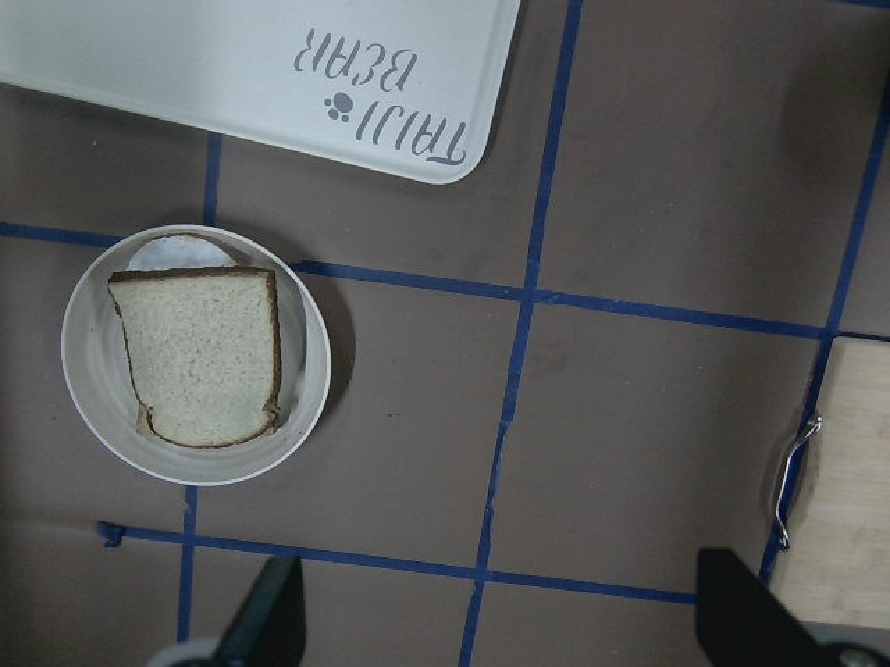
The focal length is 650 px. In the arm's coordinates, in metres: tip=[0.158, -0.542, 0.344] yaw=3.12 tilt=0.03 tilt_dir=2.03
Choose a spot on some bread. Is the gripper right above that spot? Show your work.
Bread: pixel (202, 341)
Spot straight below the gripper: (458, 347)
Error right in the image ≈ -0.189 m
Error up in the image ≈ 0.013 m
Image right, in the arm's axes = (cos(yaw), sin(yaw)) = (cos(3.12), sin(3.12)) = (-1.000, 0.022)
Image up, in the arm's axes = (-sin(yaw), cos(yaw)) = (-0.022, -1.000)
Move = error right × image right + error up × image up = -0.189 × (-1.000, 0.022) + 0.013 × (-0.022, -1.000) = (0.189, -0.017) m
New position = tip + move = (0.158, -0.542) + (0.189, -0.017) = (0.347, -0.559) m
Length of the move = √(0.189² + (-0.017)²) = 0.190 m
Lined up (within 0.02 m)? 0.190 ≥ 0.02, so no
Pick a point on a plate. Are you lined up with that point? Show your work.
Plate: pixel (93, 355)
Spot straight below the gripper: (458, 347)
Error right in the image ≈ -0.280 m
Error up in the image ≈ 0.002 m
Image right, in the arm's axes = (cos(yaw), sin(yaw)) = (cos(3.12), sin(3.12)) = (-1.000, 0.022)
Image up, in the arm's axes = (-sin(yaw), cos(yaw)) = (-0.022, -1.000)
Move = error right × image right + error up × image up = -0.280 × (-1.000, 0.022) + 0.002 × (-0.022, -1.000) = (0.280, -0.008) m
New position = tip + move = (0.158, -0.542) + (0.280, -0.008) = (0.438, -0.550) m
Length of the move = √(0.280² + (-0.008)²) = 0.280 m
Lined up (within 0.02 m)? 0.280 ≥ 0.02, so no
